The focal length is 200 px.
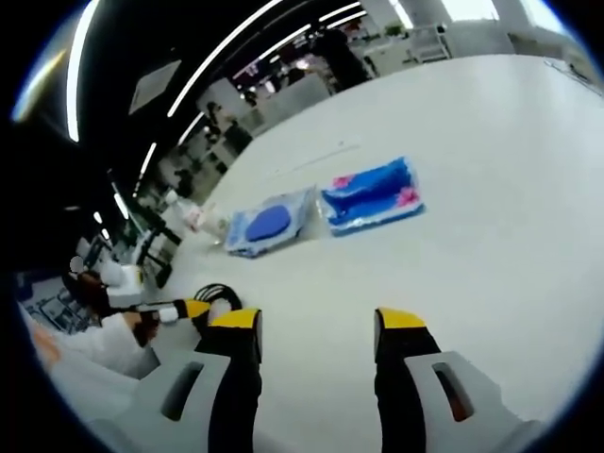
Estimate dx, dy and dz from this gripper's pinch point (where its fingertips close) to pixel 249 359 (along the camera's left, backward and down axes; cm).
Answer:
(3.6, 6.6, 0.0)

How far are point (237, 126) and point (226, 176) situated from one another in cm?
278.4

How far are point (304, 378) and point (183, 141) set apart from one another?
5080 mm

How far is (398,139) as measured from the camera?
0.325 meters

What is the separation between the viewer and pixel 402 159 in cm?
22.5

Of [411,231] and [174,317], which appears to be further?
[174,317]

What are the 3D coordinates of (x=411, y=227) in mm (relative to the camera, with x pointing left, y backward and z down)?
(-111, -208, 9)

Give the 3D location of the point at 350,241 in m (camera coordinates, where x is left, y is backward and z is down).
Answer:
(-0.047, -0.246, 0.026)

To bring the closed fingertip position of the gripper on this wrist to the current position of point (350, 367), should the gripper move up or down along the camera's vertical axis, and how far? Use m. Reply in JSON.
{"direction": "down", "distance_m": 0.081}

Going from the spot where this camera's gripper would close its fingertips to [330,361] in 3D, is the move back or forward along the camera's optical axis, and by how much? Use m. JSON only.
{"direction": "forward", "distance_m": 0.031}

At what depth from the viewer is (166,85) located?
6.722 feet

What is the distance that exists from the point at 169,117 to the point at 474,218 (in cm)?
530.3

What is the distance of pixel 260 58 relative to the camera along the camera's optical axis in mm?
2603

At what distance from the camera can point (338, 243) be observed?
0.839 ft

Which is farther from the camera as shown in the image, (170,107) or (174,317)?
(170,107)

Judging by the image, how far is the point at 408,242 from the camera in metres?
0.199

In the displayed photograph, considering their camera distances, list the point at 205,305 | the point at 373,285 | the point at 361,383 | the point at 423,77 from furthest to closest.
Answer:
the point at 423,77 → the point at 205,305 → the point at 373,285 → the point at 361,383

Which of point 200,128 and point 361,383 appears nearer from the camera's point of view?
point 361,383

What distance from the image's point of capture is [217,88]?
124.88 inches

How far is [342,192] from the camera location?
0.274 meters

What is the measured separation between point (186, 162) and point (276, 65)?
9.919ft

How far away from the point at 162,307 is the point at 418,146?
490mm

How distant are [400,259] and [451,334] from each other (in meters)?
0.097

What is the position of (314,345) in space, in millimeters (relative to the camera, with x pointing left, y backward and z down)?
(-2, -179, 131)

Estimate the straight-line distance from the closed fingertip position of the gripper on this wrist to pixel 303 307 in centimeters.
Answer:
10.6

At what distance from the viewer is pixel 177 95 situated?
305.0cm

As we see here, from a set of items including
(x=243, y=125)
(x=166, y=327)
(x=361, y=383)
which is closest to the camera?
(x=361, y=383)
